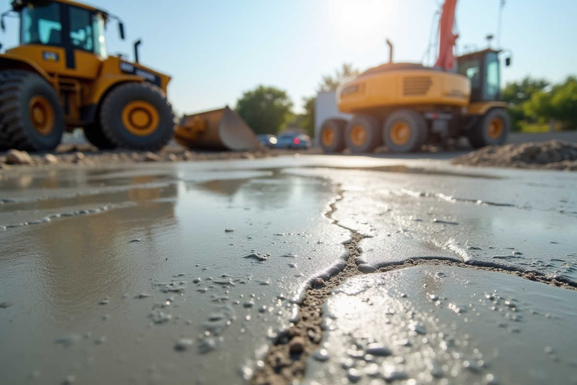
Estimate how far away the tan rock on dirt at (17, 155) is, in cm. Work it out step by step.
Edge pixels: (5, 161), (33, 161)
Actual span ~ 34.5 cm
Span in pixels = 33 - 5 = 28 px
Focal length ~ 340 px
Distance from the camera = focal length * actual span / span in pixels = 340 * 34.5 / 28 = 418.9 cm
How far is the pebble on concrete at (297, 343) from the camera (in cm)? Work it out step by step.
Edge pixels: (297, 336), (297, 353)
Actual span ~ 2.8 cm
Span in pixels = 353 - 336 = 17 px
Distance from the camera = focal length * actual span / span in pixels = 340 * 2.8 / 17 = 56.0 cm
